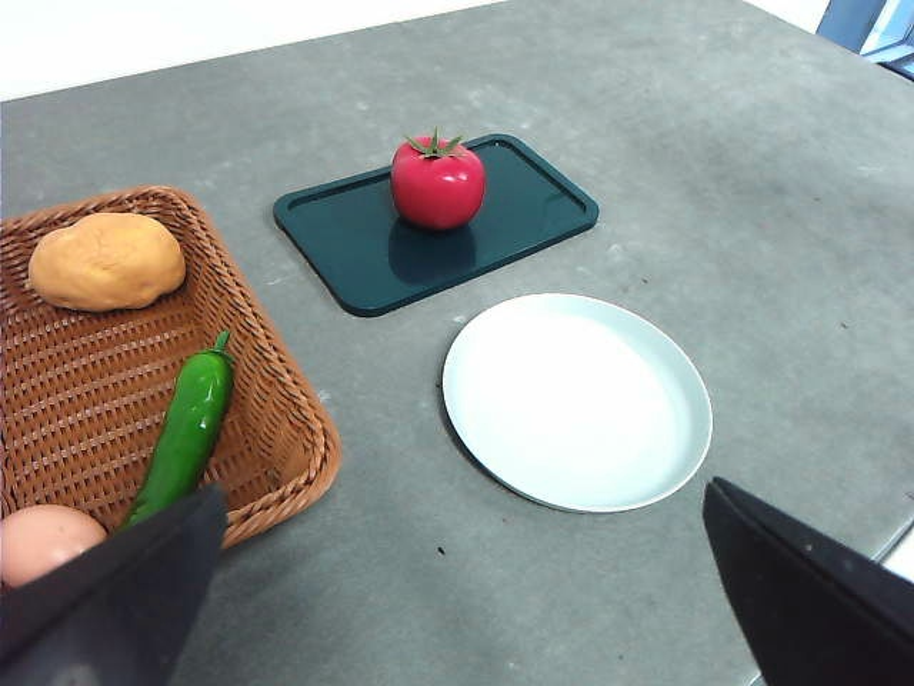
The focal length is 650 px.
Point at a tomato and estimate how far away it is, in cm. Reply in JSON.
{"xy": [439, 185], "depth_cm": 52.4}
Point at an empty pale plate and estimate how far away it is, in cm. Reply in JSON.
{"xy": [574, 402], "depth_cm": 46.3}
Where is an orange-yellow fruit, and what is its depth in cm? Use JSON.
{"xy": [107, 260], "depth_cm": 42.1}
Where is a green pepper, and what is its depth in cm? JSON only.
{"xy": [187, 430], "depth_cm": 37.5}
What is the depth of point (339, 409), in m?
0.442
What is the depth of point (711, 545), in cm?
11.8
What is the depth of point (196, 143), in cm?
62.7
